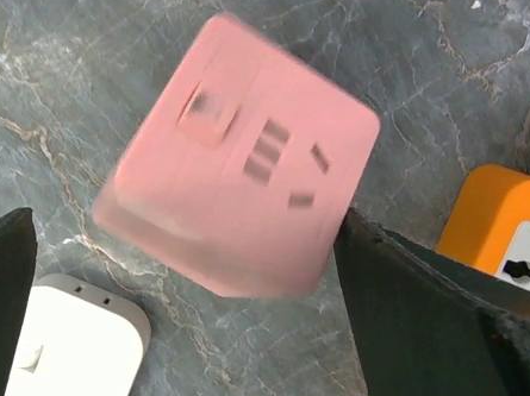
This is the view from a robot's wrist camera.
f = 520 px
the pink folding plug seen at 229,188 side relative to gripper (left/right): right
